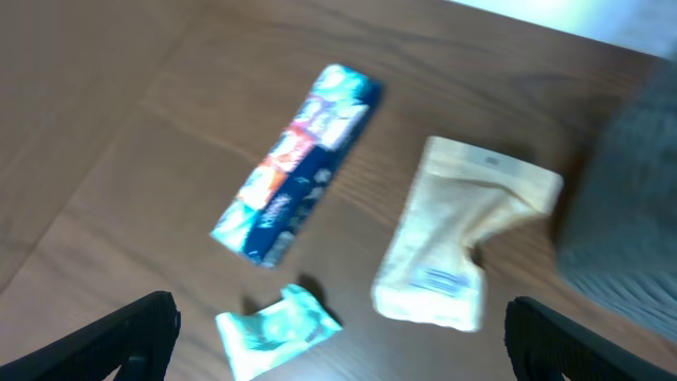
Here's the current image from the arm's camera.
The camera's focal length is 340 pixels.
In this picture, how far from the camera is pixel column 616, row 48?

458 mm

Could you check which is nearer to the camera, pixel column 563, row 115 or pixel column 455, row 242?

pixel column 455, row 242

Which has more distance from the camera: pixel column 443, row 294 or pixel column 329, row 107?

pixel column 329, row 107

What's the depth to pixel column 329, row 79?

445 mm

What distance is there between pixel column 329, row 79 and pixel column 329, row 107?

44 mm

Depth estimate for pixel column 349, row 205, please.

447 mm

